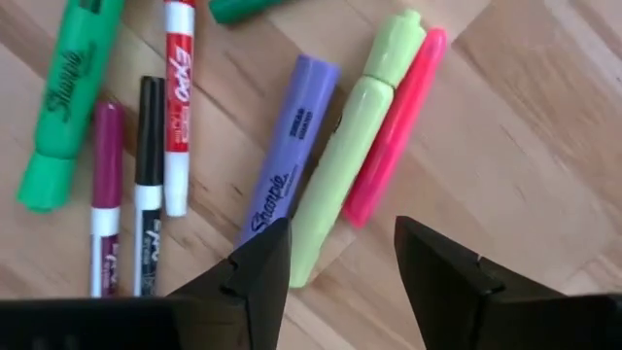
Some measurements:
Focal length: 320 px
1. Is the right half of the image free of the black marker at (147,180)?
yes
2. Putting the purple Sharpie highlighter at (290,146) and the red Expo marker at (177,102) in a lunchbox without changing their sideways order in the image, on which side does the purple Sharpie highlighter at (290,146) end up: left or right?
right
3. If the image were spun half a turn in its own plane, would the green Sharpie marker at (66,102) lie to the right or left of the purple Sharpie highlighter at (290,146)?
right
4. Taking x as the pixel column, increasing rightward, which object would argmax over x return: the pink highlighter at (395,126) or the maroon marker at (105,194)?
the pink highlighter
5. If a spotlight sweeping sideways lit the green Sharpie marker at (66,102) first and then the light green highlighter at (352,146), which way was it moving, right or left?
right
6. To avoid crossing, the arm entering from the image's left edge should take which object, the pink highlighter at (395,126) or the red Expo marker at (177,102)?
the red Expo marker
